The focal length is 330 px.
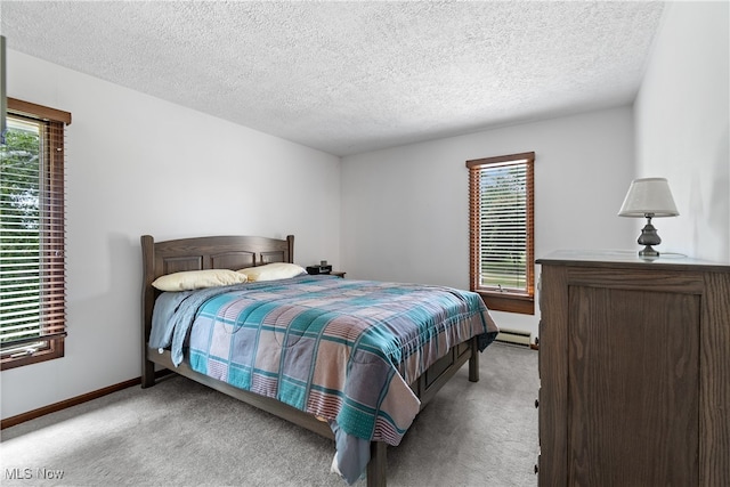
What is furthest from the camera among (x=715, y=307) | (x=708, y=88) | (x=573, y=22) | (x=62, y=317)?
(x=62, y=317)

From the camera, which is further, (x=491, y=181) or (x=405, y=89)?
(x=491, y=181)

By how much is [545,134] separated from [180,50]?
3576 mm

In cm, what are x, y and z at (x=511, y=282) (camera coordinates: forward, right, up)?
(390, 173, -46)

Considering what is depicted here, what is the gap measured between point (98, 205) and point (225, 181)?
120cm

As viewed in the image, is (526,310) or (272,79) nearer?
(272,79)

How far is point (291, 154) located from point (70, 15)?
2.67 m

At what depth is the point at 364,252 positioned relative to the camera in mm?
5086

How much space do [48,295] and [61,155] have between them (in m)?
1.04

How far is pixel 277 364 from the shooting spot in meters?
1.86

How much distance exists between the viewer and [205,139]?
3479 millimetres

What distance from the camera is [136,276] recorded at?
294cm

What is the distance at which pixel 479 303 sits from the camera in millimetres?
2902

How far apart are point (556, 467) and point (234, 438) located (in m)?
1.83

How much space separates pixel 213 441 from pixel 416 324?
1.45 metres

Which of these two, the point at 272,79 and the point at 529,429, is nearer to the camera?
the point at 529,429

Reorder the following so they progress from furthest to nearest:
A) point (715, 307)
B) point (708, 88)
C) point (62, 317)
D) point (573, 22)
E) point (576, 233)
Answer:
1. point (576, 233)
2. point (62, 317)
3. point (573, 22)
4. point (708, 88)
5. point (715, 307)

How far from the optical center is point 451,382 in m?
2.87

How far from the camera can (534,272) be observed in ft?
12.2

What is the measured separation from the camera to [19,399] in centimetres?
229

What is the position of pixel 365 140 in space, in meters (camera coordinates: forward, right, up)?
(4.46, 0.01, 1.39)

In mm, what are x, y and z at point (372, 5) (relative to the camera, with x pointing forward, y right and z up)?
(1853, 42, 1338)

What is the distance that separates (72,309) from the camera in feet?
8.31
